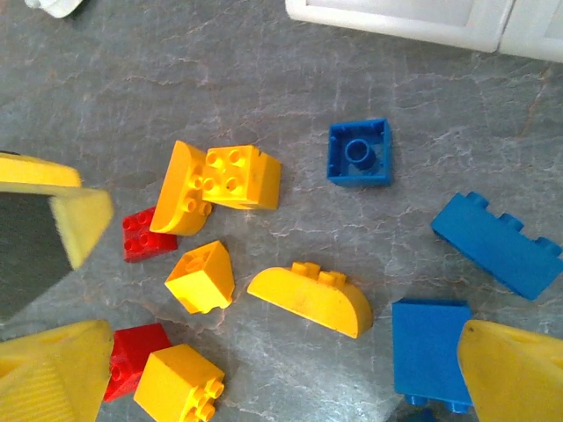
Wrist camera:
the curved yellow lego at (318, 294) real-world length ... 6.2 centimetres
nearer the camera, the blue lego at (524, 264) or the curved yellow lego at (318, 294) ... the blue lego
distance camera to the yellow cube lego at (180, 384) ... 19.8 centimetres
